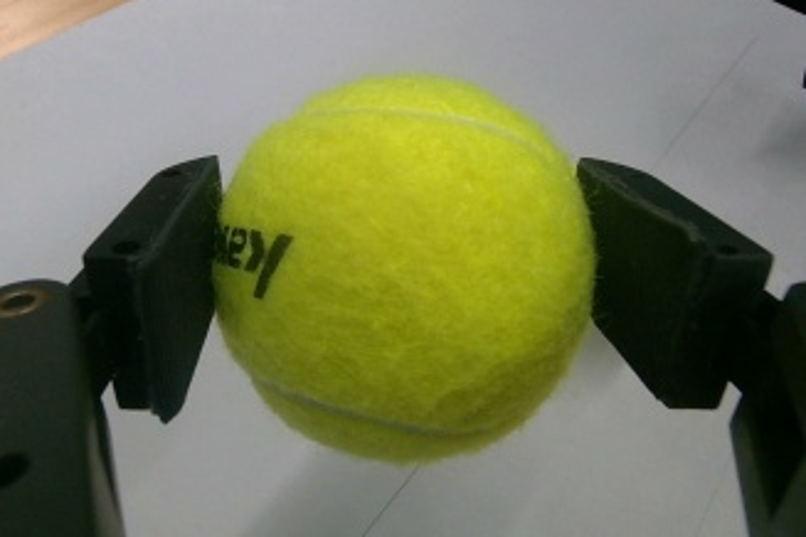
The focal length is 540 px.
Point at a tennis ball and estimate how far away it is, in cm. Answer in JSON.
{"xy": [403, 264], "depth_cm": 8.0}
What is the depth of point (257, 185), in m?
0.092
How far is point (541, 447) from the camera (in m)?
0.208
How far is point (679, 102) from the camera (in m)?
0.333
